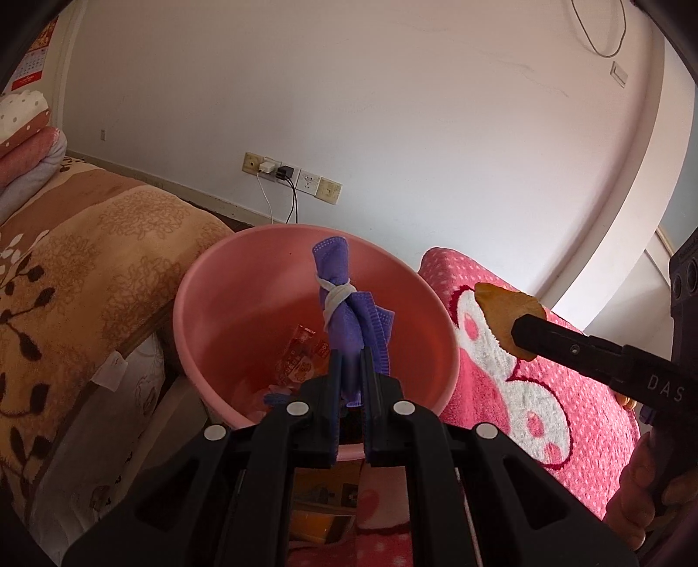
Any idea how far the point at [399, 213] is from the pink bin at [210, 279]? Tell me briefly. Somewhere around 861 millimeters.
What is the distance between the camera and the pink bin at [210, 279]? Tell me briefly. 202 millimeters.
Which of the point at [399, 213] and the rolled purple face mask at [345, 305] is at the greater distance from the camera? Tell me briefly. The point at [399, 213] is farther.
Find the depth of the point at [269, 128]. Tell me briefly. That's 868 millimeters.
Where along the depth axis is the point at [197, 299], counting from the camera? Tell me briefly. Approximately 184 millimeters.
